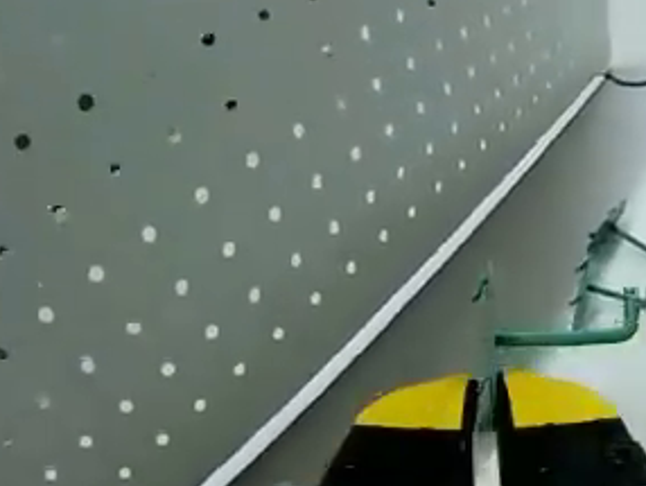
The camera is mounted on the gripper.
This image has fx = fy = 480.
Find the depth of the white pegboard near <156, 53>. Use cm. approximately 15 centimetres
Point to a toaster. I can't tell, because I don't see any toaster.
